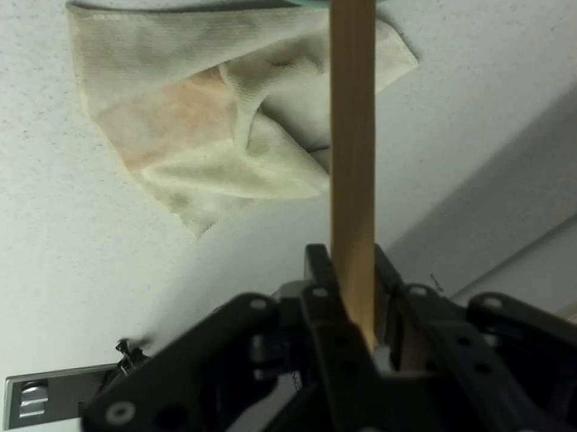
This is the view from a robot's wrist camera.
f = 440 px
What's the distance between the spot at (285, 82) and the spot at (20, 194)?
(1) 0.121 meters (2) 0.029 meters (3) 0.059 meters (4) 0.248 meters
(4)
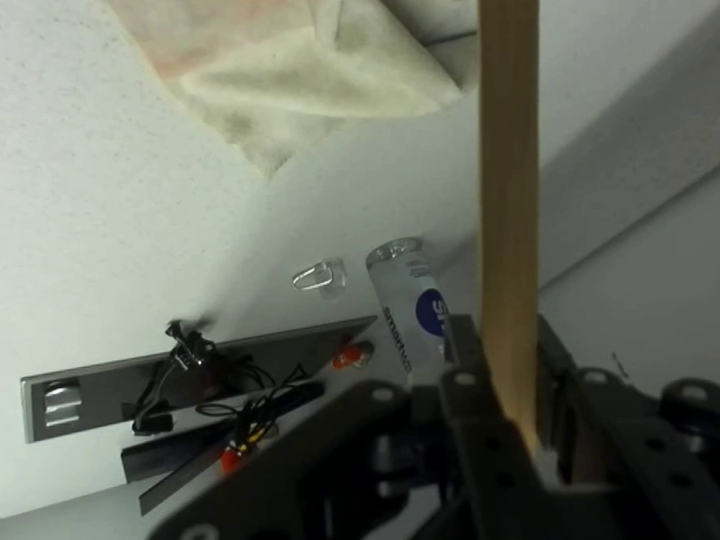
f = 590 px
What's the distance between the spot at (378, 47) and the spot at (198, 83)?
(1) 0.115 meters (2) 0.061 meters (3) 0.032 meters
(1)
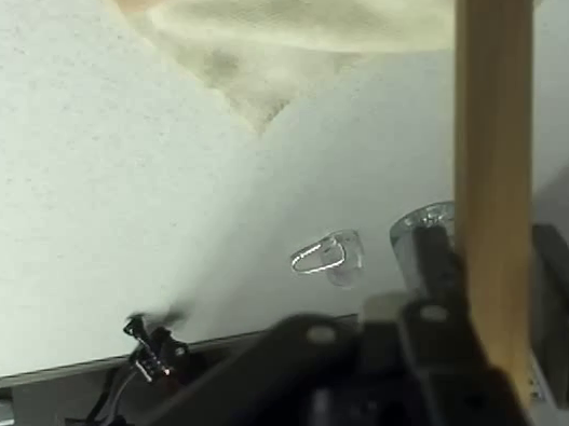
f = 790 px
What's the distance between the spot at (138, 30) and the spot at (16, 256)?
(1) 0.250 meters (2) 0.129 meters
(1)
